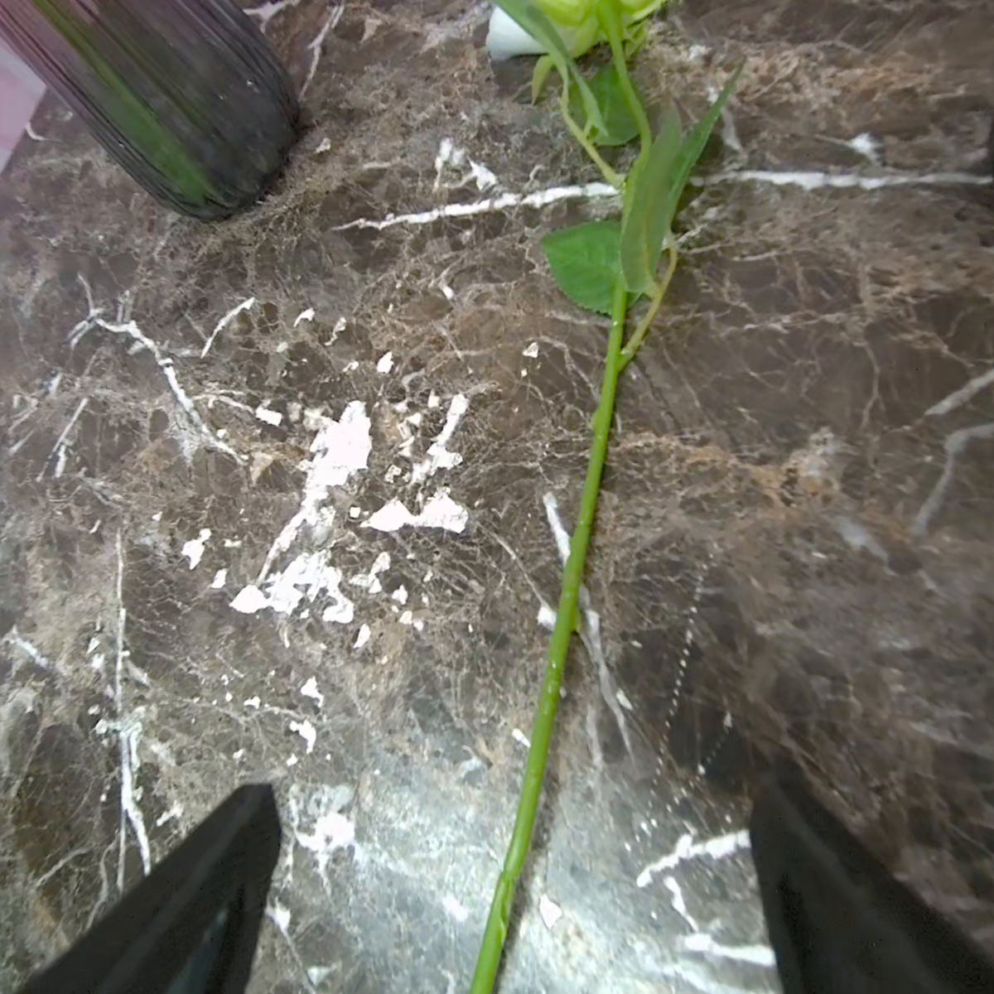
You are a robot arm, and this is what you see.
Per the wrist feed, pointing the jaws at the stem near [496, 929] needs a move down.
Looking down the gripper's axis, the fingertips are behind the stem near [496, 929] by four centimetres.
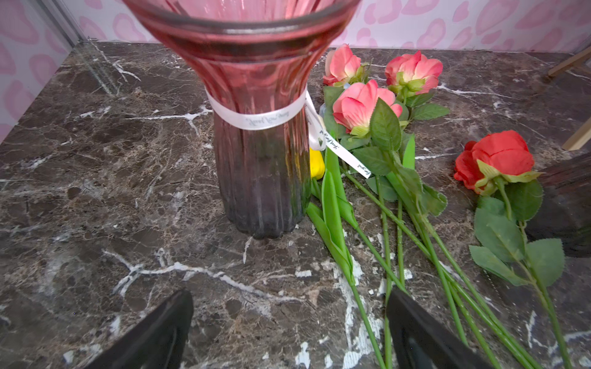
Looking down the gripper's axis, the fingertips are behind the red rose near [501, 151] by nineteen centimetres.
